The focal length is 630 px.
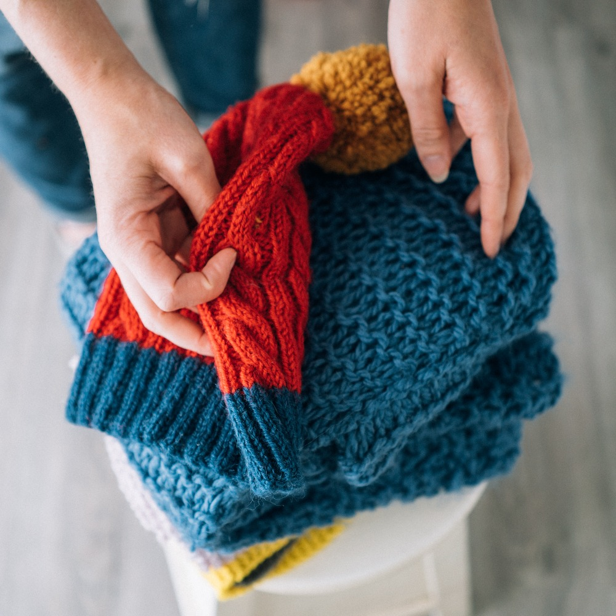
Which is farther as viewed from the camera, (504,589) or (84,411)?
(504,589)

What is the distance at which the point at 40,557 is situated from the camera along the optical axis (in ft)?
3.38

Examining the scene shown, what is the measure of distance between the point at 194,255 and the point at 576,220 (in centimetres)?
105

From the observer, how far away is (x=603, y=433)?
1.11 m

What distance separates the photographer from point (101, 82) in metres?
0.51

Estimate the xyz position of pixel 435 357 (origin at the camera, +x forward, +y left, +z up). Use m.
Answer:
(0.54, -0.11, -0.04)

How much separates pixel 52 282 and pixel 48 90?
1.70 ft

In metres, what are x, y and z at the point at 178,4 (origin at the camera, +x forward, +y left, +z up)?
(1.01, 0.21, 0.49)

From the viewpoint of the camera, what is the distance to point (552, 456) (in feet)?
3.61

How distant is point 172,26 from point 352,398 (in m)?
0.81

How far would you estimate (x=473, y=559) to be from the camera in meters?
1.03

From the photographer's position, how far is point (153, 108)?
0.50 m

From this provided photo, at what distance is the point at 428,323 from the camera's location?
55 centimetres

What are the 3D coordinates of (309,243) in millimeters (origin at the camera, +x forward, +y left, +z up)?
(557, -1, 58)

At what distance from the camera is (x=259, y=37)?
3.74 feet

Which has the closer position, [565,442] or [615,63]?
[565,442]

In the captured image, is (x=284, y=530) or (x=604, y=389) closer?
(x=284, y=530)

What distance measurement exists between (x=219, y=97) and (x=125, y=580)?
2.83 ft

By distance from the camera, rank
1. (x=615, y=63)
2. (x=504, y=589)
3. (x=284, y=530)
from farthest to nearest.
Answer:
1. (x=615, y=63)
2. (x=504, y=589)
3. (x=284, y=530)

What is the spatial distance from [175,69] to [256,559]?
0.89m

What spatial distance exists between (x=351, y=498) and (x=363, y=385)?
0.15 meters

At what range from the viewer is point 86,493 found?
3.55 feet

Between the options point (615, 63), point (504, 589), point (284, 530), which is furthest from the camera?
point (615, 63)
